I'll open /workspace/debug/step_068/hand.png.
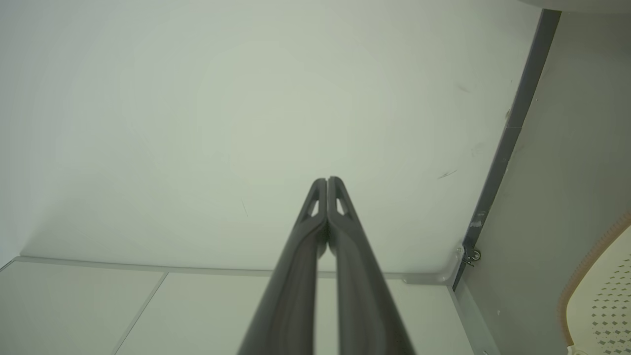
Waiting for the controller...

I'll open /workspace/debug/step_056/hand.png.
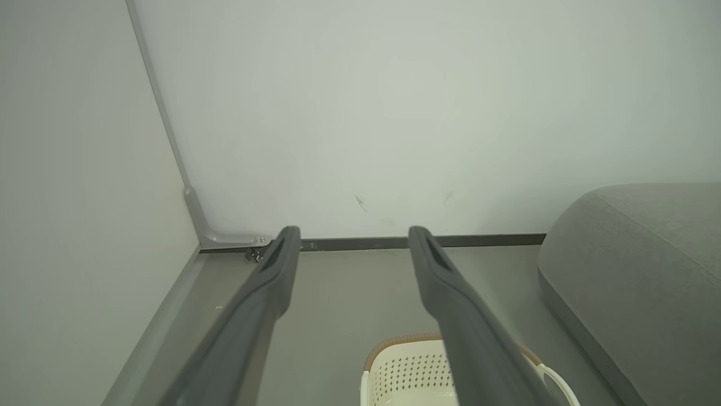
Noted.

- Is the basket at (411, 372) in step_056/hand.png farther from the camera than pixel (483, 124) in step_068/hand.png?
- no
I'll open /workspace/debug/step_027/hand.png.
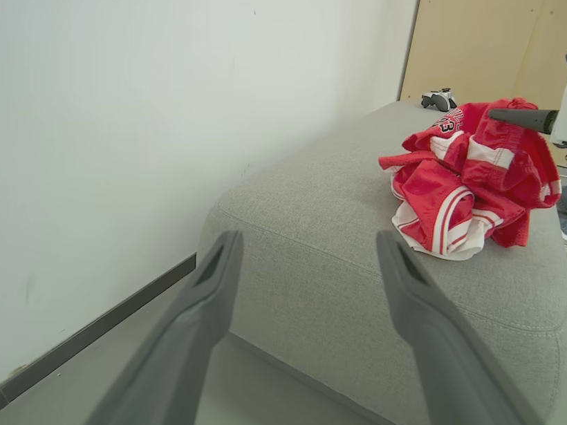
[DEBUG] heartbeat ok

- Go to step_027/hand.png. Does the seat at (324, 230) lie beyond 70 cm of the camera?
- no
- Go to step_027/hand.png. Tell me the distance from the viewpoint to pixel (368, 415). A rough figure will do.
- approx. 57 cm
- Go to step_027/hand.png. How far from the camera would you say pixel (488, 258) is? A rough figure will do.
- approx. 43 cm
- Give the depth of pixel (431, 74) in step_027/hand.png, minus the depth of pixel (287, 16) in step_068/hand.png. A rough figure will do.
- 122 cm
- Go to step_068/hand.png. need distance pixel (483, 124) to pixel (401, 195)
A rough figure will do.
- approx. 33 cm
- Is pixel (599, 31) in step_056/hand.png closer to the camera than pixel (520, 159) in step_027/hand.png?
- no
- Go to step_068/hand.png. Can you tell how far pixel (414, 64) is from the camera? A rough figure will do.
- approx. 64 cm
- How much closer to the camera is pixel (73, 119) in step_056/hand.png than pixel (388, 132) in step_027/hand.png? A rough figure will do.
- 41 cm
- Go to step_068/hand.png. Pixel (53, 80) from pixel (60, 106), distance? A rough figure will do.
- approx. 8 cm
